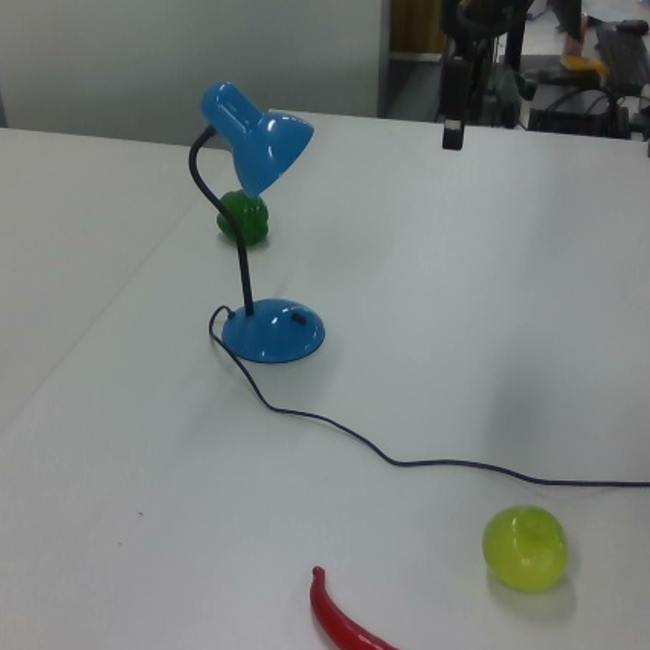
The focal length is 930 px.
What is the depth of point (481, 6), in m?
0.94
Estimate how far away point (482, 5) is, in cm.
93.9
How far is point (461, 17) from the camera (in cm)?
95.2
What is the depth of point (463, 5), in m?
0.94
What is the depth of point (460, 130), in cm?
100.3
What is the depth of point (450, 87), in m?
0.96
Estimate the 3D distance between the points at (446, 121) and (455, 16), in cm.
10.7
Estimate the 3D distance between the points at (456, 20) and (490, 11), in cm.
3.4
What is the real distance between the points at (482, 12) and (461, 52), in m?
0.04
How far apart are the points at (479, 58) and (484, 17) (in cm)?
4.9
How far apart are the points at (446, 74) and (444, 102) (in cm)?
2.9
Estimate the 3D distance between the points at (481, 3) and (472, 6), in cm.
0.9
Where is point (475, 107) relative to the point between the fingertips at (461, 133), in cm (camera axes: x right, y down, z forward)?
2.0, -3.5, 2.2
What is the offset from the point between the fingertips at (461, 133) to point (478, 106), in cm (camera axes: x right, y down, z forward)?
2.3, -3.6, 1.9
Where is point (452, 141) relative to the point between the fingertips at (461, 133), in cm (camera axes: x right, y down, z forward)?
-2.0, 2.0, -4.7
